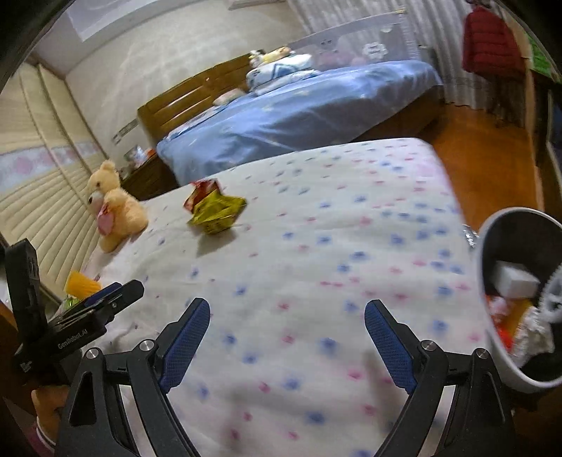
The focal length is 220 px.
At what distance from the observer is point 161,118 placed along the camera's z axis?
1.82m

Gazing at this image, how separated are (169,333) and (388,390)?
0.12 meters

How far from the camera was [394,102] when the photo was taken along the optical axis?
31.00 inches

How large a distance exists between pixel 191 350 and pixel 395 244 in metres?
0.16

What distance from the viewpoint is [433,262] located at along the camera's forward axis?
13.8cm

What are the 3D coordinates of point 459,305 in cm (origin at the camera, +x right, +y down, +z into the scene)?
(11.9, 4.4, 10.8)

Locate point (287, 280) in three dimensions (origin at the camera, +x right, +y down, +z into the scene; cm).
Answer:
(0.2, 3.3, 18.4)

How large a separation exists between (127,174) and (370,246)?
2.53 metres

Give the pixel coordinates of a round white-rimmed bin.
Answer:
(520, 299)

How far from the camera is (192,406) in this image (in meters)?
0.13

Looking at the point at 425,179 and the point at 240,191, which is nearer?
the point at 425,179

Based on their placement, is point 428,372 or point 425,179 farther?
point 425,179

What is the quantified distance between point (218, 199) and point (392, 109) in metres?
0.98

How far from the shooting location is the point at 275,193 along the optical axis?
28.8cm

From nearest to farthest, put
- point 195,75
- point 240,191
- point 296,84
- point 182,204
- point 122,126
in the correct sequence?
1. point 240,191
2. point 182,204
3. point 296,84
4. point 122,126
5. point 195,75

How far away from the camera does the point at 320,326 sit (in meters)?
0.14

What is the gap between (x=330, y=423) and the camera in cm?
9.4

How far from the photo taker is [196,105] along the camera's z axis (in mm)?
1961
